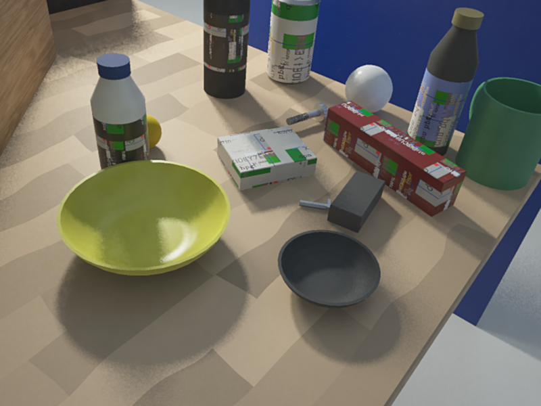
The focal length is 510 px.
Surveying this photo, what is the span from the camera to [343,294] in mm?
444

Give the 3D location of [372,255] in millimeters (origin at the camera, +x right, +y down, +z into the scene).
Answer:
(92, 47, 458)

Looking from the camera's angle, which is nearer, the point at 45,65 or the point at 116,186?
the point at 116,186

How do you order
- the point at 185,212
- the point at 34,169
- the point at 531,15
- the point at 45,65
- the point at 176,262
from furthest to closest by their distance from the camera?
the point at 531,15
the point at 45,65
the point at 34,169
the point at 185,212
the point at 176,262

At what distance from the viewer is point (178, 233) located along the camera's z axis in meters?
0.48

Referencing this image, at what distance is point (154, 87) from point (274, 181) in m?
0.27

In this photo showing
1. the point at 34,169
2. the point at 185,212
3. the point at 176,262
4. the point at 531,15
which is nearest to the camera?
the point at 176,262

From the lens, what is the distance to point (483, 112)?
1.850 feet

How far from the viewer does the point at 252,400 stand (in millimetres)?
364

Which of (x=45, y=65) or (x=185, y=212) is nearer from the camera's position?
(x=185, y=212)

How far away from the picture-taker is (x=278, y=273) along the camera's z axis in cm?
46.1

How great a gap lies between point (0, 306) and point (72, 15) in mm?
648

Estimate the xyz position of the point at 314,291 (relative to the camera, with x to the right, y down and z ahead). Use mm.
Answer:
(39, 78, 443)

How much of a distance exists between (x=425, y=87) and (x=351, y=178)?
0.15 meters

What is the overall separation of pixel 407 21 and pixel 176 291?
2.497ft

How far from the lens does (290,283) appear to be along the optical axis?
17.24 inches

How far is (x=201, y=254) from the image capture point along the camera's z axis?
0.43m

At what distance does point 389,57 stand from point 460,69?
49.1 centimetres

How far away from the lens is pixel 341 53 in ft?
3.58

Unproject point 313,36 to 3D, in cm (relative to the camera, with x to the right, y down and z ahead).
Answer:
(6.1, -23.7, 72.4)

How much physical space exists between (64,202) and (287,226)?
21.1cm

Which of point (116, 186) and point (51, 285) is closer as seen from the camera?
point (51, 285)

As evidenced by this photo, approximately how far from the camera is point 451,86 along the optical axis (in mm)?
572
